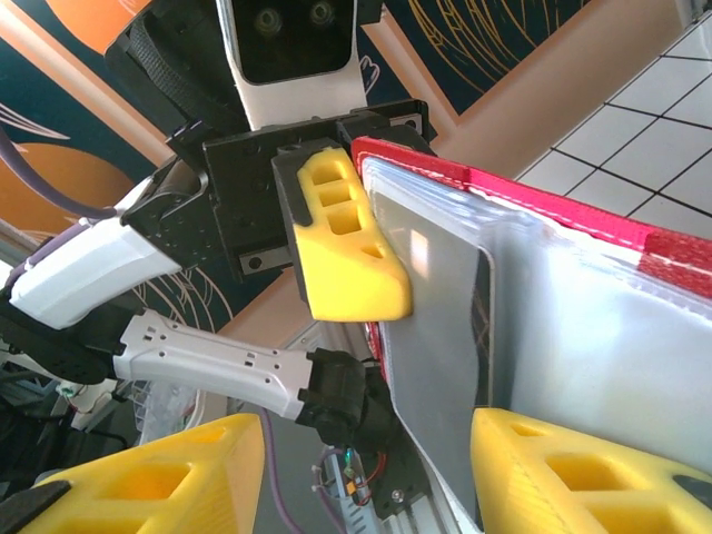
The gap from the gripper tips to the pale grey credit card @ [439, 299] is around 35 mm.
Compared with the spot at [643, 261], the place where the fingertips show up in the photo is lower.
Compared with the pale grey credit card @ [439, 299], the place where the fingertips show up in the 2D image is lower.
